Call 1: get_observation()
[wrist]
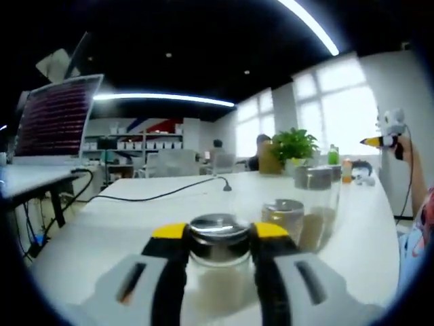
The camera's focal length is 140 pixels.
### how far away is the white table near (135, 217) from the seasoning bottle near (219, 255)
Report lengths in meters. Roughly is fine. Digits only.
0.3

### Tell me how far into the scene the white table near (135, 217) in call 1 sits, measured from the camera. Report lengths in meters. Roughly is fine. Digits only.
0.3

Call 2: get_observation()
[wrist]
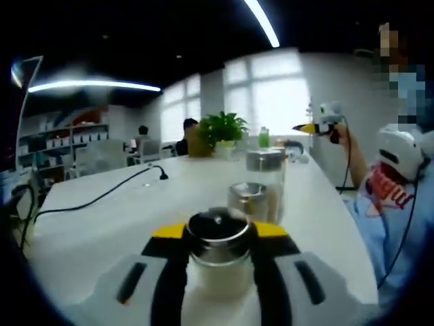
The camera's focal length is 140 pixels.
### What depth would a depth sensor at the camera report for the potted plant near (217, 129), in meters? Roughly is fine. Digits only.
1.0

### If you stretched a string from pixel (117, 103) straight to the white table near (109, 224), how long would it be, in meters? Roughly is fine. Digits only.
5.5

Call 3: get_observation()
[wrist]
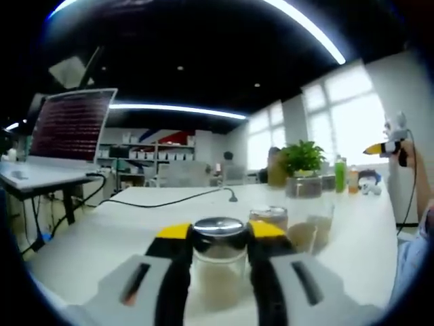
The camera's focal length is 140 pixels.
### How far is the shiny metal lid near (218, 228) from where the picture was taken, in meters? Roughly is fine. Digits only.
0.1

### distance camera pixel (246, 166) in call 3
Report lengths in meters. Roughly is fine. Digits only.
4.6

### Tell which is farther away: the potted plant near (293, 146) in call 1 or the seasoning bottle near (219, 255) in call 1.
potted plant

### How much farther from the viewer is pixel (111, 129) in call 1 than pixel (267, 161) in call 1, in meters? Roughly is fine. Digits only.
2.5

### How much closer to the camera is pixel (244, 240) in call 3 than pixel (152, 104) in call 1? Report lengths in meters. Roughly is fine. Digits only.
4.1

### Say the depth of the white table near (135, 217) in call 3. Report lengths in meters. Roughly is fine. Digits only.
0.3

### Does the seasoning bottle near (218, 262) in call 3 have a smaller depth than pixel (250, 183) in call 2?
yes

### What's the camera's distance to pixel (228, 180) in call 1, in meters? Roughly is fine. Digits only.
0.8

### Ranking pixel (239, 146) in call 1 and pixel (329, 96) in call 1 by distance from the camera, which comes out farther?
pixel (239, 146) in call 1

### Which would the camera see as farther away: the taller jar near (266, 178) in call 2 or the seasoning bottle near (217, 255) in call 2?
taller jar

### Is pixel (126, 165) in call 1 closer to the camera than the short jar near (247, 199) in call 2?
no

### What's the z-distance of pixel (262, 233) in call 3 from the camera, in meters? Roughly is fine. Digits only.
0.1

